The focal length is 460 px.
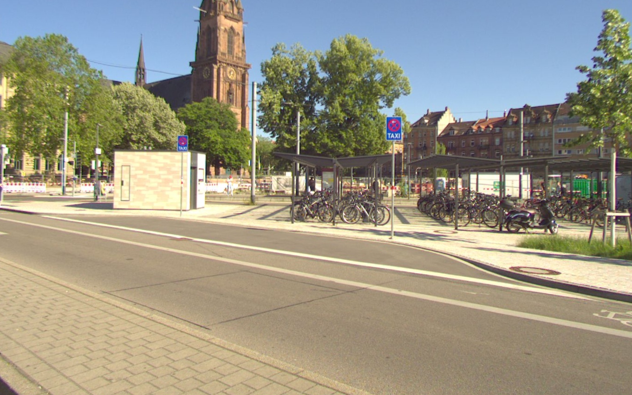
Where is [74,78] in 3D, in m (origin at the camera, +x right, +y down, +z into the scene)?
(-32.61, -15.57, 60.74)

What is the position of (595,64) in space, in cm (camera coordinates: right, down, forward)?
(716, -332, 1188)

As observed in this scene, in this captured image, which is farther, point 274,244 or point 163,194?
point 163,194

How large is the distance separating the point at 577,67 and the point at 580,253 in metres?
4.55

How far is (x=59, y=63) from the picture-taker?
199ft

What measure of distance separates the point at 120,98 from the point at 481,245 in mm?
69638

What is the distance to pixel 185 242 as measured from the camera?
1181cm

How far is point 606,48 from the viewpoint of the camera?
37.7ft

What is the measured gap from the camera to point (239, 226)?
50.8 feet

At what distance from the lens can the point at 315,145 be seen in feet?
194

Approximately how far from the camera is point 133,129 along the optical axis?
226ft

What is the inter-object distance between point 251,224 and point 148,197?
828cm

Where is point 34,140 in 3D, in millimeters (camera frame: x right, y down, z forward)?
(-35967, -7070, 57810)

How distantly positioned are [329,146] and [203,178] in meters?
35.4

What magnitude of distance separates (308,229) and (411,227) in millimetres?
4281

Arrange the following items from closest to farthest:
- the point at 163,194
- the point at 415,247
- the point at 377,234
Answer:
the point at 415,247 → the point at 377,234 → the point at 163,194

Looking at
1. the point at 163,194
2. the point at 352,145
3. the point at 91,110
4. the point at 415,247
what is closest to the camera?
the point at 415,247

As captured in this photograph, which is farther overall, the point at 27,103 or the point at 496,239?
the point at 27,103

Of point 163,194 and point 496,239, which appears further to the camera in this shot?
point 163,194

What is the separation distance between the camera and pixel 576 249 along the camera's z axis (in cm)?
1127

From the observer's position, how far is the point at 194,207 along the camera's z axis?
23346 mm

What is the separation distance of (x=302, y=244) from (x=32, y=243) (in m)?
6.29

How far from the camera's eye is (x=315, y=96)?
221 feet
